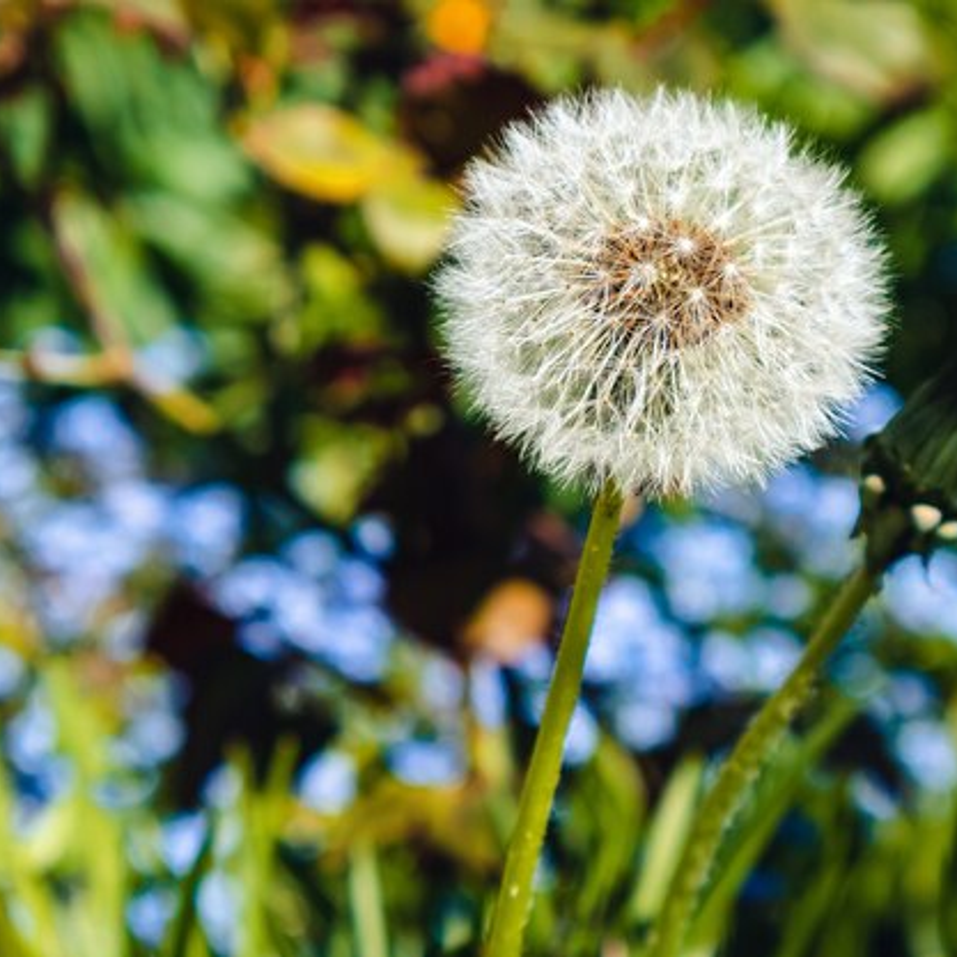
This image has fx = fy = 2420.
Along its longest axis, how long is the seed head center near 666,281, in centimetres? close to 1.6 cm
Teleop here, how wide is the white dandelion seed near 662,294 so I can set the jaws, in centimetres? Best guess: 4.5 cm.
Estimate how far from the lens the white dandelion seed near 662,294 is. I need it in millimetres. Around 246 mm.
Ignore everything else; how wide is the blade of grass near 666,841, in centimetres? Approximately 0.5 cm.
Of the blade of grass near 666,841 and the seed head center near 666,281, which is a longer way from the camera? The blade of grass, it's more distant.
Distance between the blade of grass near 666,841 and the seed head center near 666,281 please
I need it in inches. Estimated: 4.7 in.
